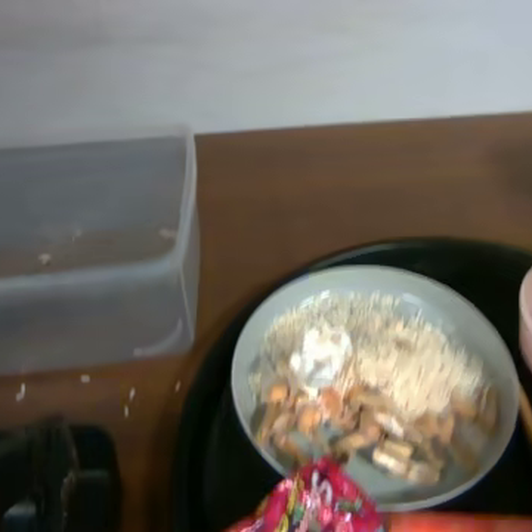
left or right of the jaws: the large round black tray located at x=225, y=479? Left.
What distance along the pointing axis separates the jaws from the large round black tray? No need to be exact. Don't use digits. One hundred twenty-eight millimetres.
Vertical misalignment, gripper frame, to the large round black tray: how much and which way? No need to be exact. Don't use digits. One hundred sixty-six millimetres down.
